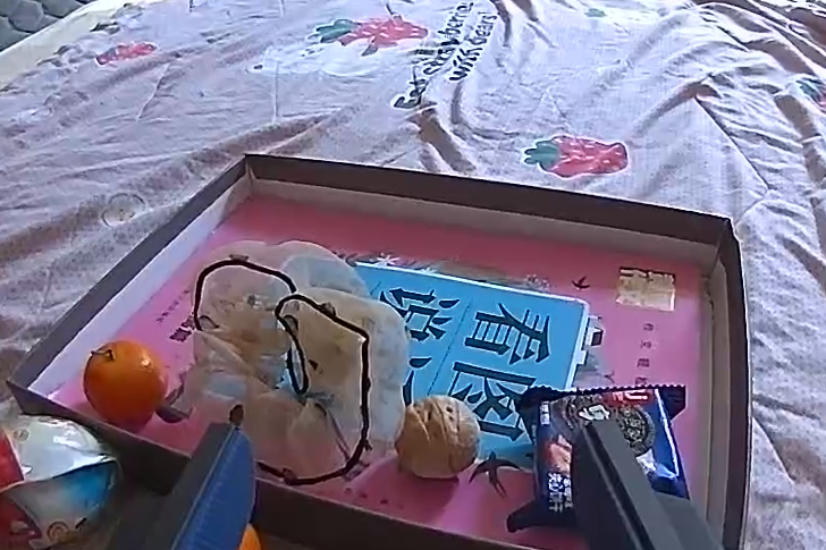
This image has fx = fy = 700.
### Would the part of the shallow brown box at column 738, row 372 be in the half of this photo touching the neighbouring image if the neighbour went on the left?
No.

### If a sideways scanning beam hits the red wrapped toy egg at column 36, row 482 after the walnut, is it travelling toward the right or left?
Left.

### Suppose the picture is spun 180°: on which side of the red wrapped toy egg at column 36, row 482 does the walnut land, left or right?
Left.

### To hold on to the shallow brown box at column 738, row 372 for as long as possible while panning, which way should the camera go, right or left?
Right.

